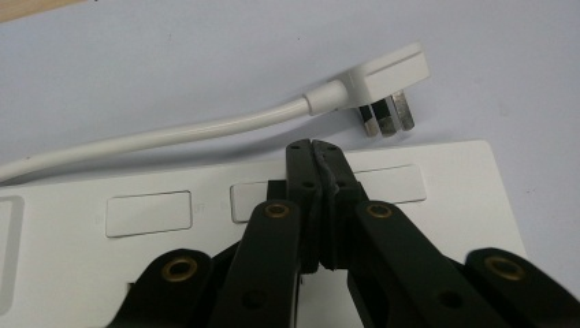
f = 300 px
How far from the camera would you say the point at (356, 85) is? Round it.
12 cm.
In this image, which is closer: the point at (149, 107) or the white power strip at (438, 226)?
The white power strip at (438, 226).
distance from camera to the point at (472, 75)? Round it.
16 cm.
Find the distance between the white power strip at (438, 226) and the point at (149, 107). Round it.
14 cm.
